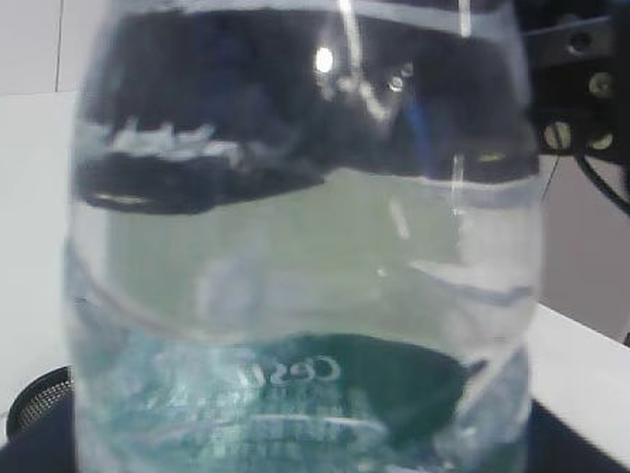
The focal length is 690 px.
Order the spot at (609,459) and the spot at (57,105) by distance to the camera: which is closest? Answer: The spot at (609,459).
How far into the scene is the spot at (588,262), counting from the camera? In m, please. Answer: Roughly 1.782 m.
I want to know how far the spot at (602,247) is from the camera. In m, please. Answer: Roughly 1.752 m.
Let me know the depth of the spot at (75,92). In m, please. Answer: Roughly 1.069 m.
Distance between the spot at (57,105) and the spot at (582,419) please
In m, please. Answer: Roughly 0.804 m.
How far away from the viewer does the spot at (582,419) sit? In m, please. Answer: Roughly 0.591 m.
